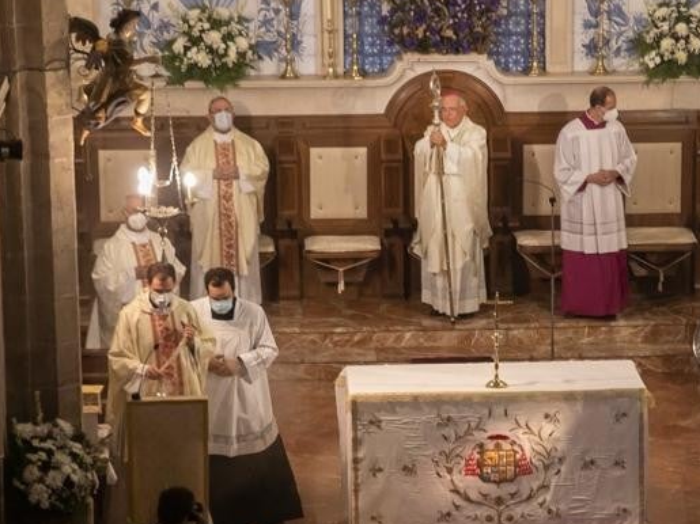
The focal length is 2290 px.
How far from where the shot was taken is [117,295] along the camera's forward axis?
610 inches

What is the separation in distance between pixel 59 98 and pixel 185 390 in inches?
67.9

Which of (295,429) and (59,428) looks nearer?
(59,428)

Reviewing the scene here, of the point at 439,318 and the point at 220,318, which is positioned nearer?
the point at 220,318

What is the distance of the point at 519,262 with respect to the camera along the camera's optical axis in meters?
18.4

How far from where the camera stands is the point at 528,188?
18.6 m

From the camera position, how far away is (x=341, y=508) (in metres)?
13.6

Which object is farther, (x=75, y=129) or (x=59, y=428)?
(x=75, y=129)

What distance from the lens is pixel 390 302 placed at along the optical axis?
717 inches

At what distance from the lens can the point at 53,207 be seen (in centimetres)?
1248

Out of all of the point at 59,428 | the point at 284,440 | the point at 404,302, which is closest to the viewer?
the point at 59,428

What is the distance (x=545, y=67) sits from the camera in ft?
61.9

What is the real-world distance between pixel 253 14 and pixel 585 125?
10.0 feet

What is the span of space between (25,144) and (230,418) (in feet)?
6.14

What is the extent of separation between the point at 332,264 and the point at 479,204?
1270mm

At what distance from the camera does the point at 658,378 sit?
54.3 feet

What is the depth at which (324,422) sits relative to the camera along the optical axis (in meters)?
15.5

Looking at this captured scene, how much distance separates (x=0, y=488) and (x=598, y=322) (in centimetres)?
687

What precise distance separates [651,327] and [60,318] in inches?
240

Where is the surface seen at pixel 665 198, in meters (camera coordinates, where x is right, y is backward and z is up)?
(2.57, -18.59, 0.52)

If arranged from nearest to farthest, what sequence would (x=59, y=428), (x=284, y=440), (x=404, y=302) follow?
(x=59, y=428)
(x=284, y=440)
(x=404, y=302)

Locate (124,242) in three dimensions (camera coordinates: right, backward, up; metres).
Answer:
(-1.49, -15.40, 0.13)

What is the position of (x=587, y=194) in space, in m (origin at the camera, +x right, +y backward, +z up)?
(1.82, -17.51, 0.52)
